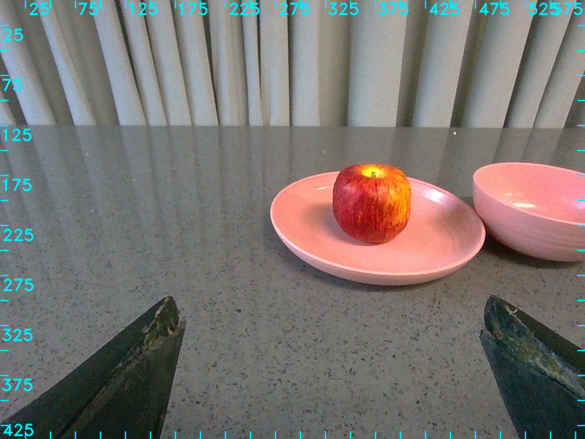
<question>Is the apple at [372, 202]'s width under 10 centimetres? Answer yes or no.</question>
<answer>Yes.</answer>
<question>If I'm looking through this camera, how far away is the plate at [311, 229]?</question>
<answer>35.2 centimetres.</answer>
